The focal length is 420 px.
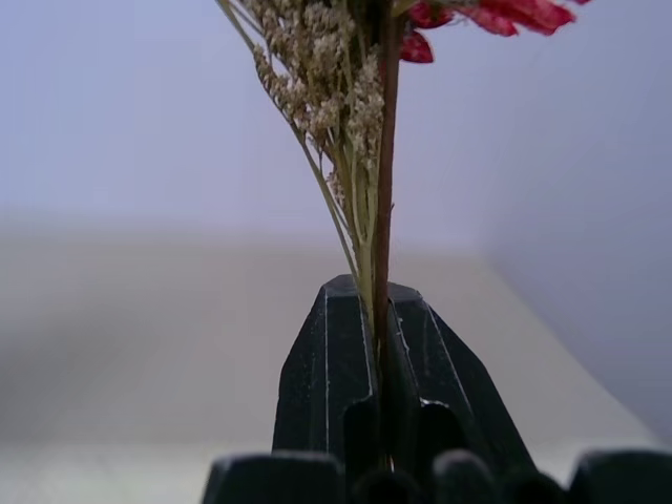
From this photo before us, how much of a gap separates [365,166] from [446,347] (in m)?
0.037

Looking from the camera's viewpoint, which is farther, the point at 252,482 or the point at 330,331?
the point at 330,331

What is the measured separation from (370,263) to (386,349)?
0.017 meters

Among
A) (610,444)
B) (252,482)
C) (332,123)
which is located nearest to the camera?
(252,482)

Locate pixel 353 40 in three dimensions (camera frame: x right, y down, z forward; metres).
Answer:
(0.004, -0.041, 0.081)

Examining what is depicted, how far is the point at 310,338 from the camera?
0.238ft

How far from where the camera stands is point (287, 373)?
69 millimetres

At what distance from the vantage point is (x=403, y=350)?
68mm

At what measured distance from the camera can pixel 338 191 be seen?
9.0 cm

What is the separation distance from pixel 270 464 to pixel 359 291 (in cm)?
4.1

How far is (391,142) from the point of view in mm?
82

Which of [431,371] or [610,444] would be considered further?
[610,444]

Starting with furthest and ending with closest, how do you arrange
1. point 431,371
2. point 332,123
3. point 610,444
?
1. point 610,444
2. point 332,123
3. point 431,371

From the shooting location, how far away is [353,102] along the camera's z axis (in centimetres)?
8.2

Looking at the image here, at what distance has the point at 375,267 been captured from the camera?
8.0cm

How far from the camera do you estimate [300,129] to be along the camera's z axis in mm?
94

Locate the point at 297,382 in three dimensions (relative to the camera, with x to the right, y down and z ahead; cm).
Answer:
(-0.5, 2.1, 6.5)

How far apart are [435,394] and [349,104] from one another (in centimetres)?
5.7

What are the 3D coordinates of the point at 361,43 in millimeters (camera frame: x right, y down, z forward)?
(6, -40, 80)

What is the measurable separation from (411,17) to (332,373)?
7.0 cm

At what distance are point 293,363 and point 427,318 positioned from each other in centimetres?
2.5

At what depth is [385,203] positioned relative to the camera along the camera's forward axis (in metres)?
0.082
